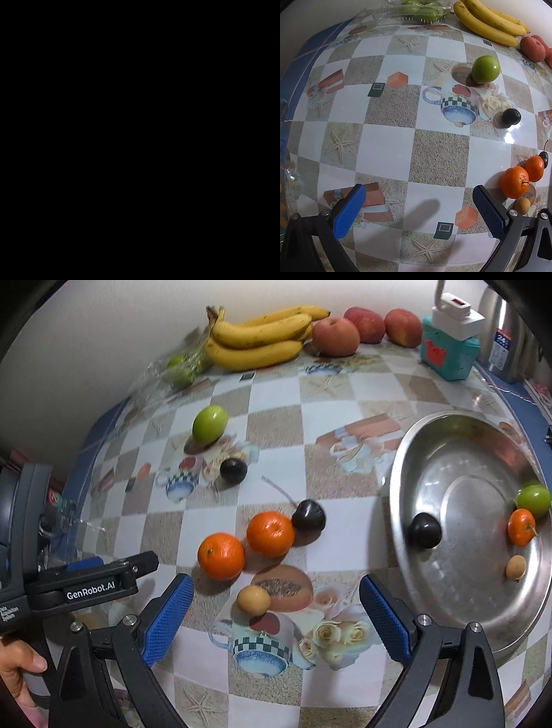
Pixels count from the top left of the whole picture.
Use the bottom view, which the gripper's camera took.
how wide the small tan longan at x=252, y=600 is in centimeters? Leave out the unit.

2.6

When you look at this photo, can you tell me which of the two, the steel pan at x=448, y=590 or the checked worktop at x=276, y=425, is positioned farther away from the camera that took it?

checked worktop

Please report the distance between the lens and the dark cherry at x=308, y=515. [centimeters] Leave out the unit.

16.1

